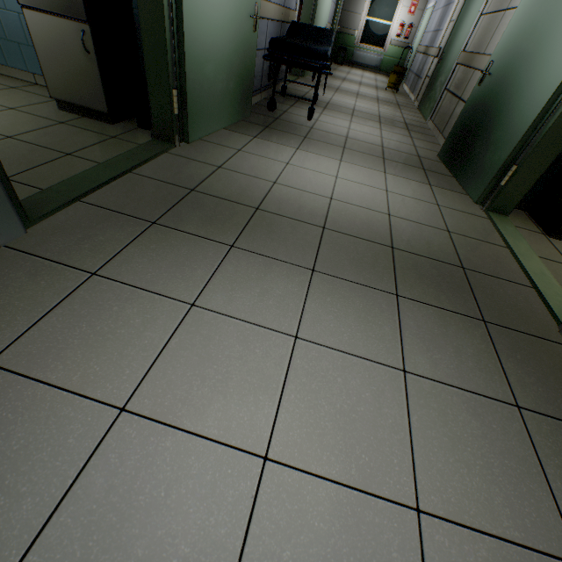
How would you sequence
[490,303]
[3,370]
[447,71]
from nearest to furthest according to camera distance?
1. [3,370]
2. [490,303]
3. [447,71]

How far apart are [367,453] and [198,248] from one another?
1.26 m

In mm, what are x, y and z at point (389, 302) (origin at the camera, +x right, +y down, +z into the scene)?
(602, 119, 1559)

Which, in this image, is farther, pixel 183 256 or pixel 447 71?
pixel 447 71

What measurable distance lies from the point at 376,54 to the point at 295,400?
1473cm

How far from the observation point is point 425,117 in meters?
5.88

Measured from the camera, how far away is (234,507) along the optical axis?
0.81 m

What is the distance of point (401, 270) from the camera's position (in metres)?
1.80

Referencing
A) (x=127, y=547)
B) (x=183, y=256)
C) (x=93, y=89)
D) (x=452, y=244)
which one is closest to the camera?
(x=127, y=547)

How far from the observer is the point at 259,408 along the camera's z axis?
3.34 feet

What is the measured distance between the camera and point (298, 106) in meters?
4.69

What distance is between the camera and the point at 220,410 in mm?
990

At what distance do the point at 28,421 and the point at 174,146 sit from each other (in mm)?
2380

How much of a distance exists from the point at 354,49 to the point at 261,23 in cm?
1047

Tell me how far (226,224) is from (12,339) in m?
1.17

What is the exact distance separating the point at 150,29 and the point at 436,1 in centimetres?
1086

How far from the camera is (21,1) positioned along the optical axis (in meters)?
2.18

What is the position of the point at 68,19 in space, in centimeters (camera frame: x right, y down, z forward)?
(-166, -204, 220)

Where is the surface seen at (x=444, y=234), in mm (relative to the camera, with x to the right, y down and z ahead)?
(1327, -381, 2277)

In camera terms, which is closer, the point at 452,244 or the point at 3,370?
the point at 3,370

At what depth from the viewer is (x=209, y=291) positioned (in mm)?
1385

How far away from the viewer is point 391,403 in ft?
3.68

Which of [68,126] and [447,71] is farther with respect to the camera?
[447,71]
